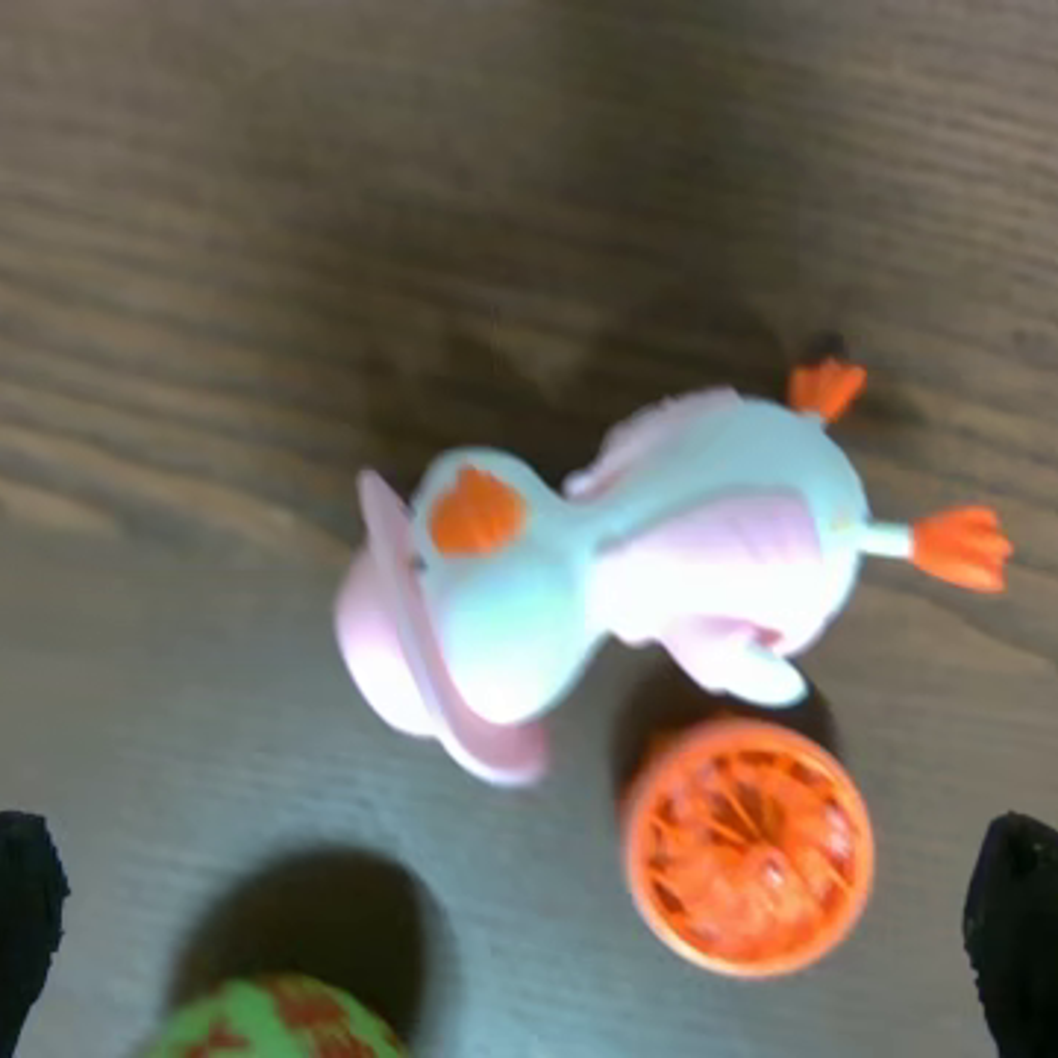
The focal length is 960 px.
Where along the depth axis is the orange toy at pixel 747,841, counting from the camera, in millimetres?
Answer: About 197 millimetres
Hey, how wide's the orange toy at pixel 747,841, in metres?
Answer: About 0.051 metres
